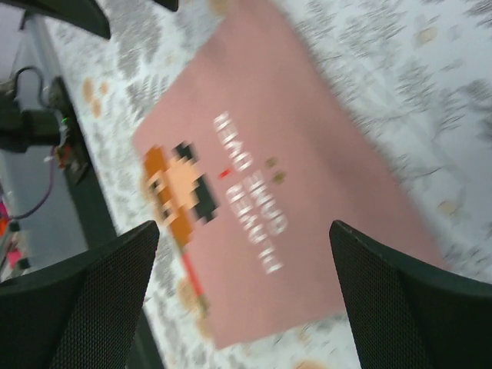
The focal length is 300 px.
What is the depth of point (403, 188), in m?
0.20
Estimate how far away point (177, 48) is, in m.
0.33
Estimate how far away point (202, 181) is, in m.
0.29
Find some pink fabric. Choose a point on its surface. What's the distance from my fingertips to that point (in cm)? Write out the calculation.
Where the fingertips would meet: pixel (243, 226), depth: about 14.9 cm
Pink fabric: pixel (251, 82), depth: about 25.1 cm
Forward = object depth - fingertip depth = 25.1 - 14.9 = 10.2 cm
Right of the fingertips: about 0.6 cm
Down from the fingertips: about -10.7 cm
Total distance = sqrt(forward^2 + right^2 + down^2) = sqrt(10.2^2 + 0.6^2 + (-10.7)^2) = 14.8 cm
